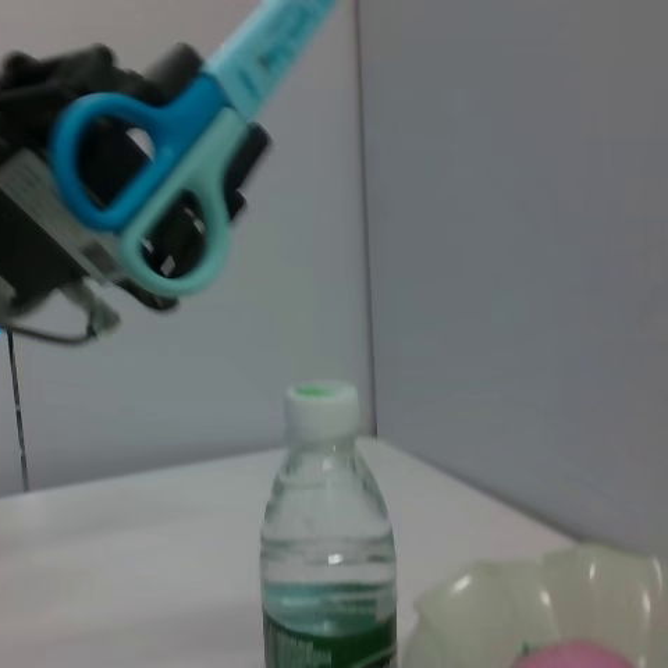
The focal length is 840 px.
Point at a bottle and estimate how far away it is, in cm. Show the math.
Location: (327, 539)
Edges: (263, 524), (390, 524)
Apparent size = 390 - 263 = 127 px
True size ≈ 5.4 cm
Distance from the camera = focal length * true size / apparent size = 840 * 5.4 / 127 = 35.7 cm
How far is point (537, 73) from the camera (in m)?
0.59
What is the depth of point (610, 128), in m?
0.54
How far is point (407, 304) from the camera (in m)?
0.78
